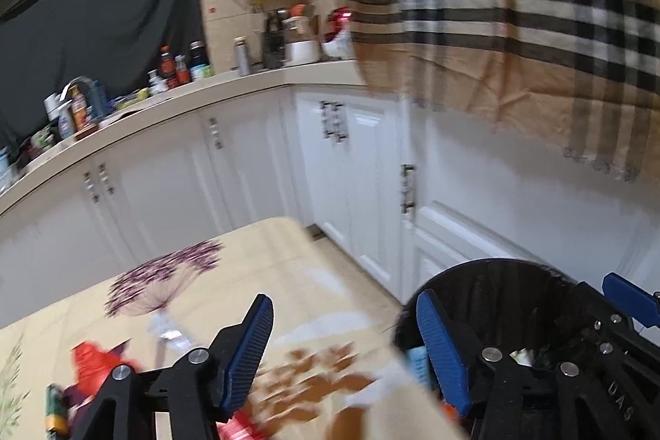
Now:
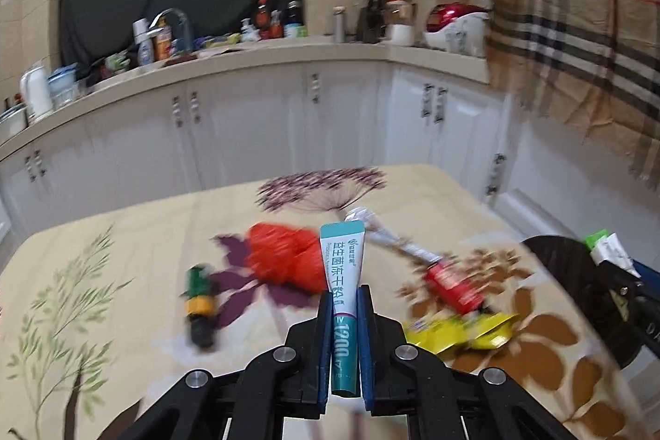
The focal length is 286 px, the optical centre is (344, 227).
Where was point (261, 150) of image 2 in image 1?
[178, 208]
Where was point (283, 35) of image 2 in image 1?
[191, 79]
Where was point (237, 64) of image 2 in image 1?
[135, 127]
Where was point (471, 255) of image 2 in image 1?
[283, 361]
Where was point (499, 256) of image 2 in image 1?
[325, 358]
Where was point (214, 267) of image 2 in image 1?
[70, 381]
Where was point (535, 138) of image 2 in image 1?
[442, 136]
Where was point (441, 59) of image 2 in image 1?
[329, 71]
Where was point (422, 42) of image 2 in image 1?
[323, 55]
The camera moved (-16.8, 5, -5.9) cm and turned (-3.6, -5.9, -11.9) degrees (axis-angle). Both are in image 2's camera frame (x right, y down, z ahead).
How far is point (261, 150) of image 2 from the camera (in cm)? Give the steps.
Match in image 1: (178, 208)
Lens distortion: too large to triangulate
Depth by eye ≈ 104.2 cm
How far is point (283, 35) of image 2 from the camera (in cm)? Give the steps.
Match in image 1: (191, 79)
Lens distortion: too large to triangulate
Depth by eye ≈ 127.9 cm
